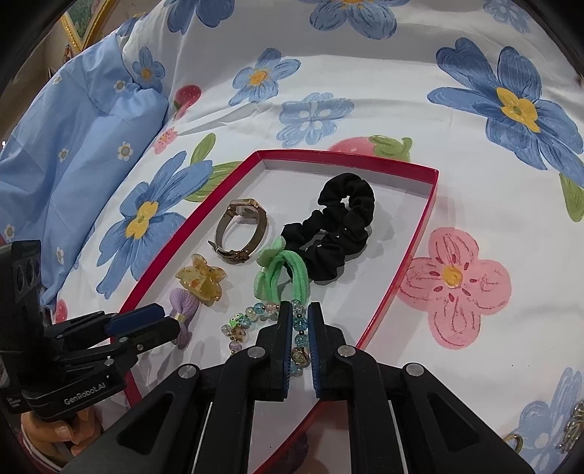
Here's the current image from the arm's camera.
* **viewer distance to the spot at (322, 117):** 10 inches
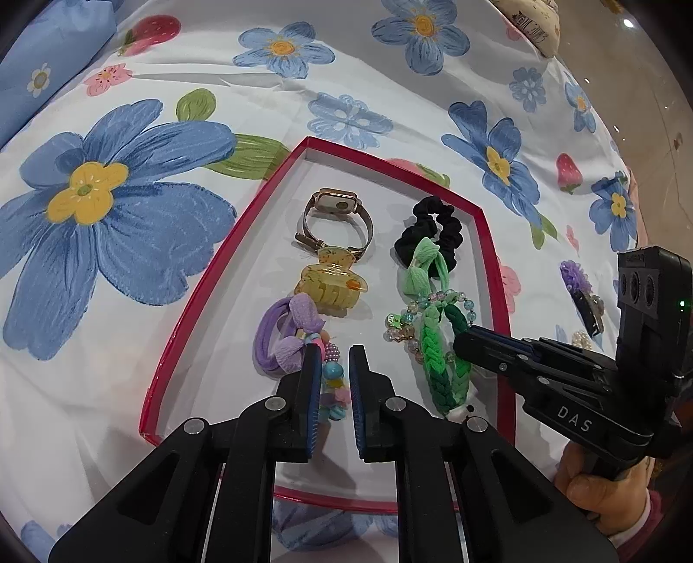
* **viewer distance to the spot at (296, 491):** 4 inches
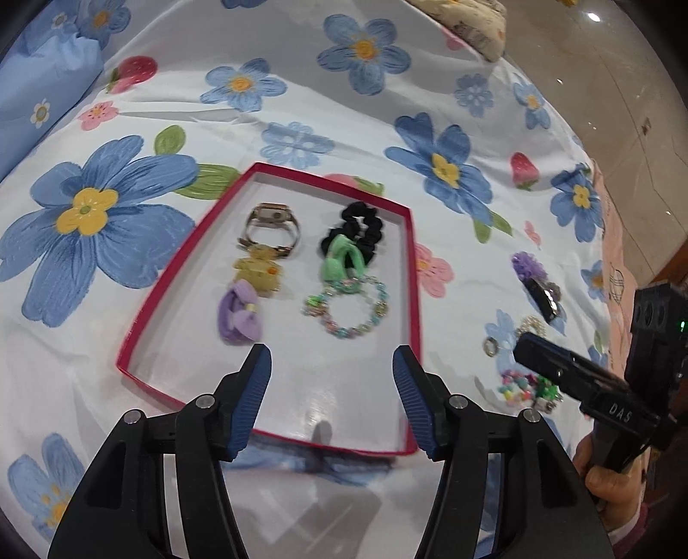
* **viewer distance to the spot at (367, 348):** 9 inches
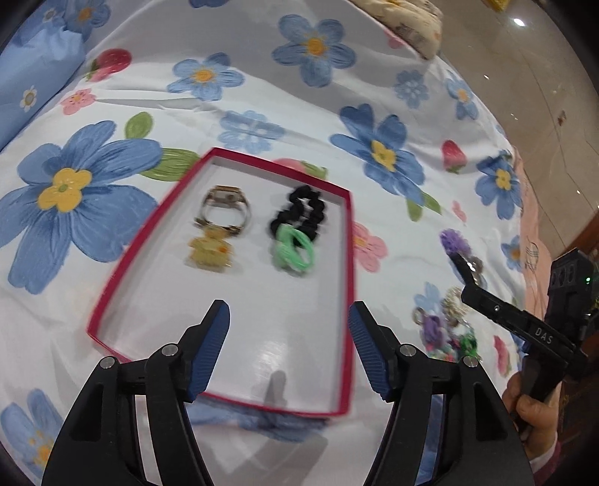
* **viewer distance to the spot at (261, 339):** 7 inches
